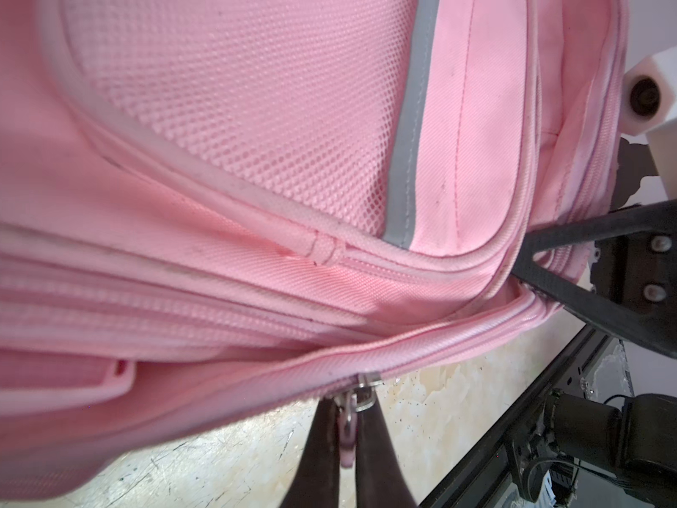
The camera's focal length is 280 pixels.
**Depth-wise, which is further back, the spot at pixel 452,246 or the spot at pixel 553,210?**
The spot at pixel 553,210

**Find the distance between the slider seen at 366,383 and the camera. Report lengths in inches.**
3.1 inches

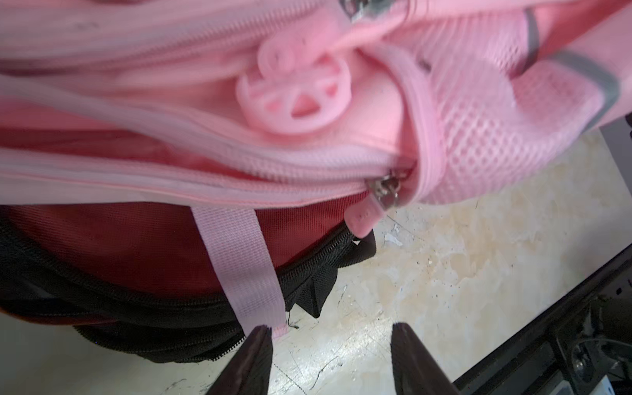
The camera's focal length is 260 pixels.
**Depth-wise, which is further back, the spot at pixel 69,256 or the spot at pixel 515,252?**
The spot at pixel 515,252

**Find the distance between the spot at pixel 621,375 and the camera. Report lengths in inches.**
11.2 inches

